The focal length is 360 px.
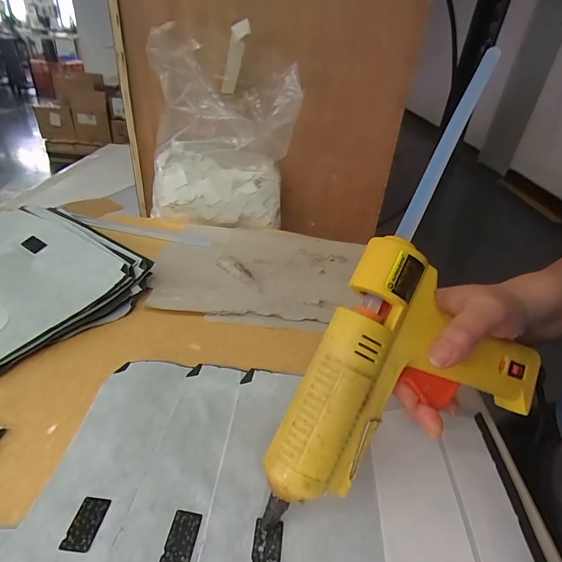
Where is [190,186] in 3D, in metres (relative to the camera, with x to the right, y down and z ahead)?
(-0.121, -0.125, 0.475)

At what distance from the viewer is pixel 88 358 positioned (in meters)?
0.309

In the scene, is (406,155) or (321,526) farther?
(406,155)

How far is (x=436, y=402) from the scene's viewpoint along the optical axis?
243mm

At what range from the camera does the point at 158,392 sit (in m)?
0.285

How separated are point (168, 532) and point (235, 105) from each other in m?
0.500

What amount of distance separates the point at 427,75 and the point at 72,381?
2.033ft

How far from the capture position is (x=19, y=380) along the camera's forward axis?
0.931 ft

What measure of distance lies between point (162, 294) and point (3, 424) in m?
0.173

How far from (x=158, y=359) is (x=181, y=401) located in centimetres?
5.4

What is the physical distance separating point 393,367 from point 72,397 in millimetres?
241

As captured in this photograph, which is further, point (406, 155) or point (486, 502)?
point (406, 155)

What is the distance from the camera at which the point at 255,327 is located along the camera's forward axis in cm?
35.9

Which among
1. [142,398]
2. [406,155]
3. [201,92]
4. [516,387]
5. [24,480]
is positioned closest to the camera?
[24,480]

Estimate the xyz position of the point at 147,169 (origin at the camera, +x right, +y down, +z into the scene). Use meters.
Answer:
(-0.214, -0.179, 0.575)

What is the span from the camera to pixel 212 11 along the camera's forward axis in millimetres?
444

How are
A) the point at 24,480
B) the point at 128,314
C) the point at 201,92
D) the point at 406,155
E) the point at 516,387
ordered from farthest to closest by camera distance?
the point at 406,155, the point at 201,92, the point at 128,314, the point at 516,387, the point at 24,480

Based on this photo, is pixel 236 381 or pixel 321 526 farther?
pixel 236 381

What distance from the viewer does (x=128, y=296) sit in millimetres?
359

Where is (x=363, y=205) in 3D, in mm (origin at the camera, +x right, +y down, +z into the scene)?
(138, -127, 601)

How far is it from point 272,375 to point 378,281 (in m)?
0.136

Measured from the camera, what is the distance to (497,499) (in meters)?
0.236

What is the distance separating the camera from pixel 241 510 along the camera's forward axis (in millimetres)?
218
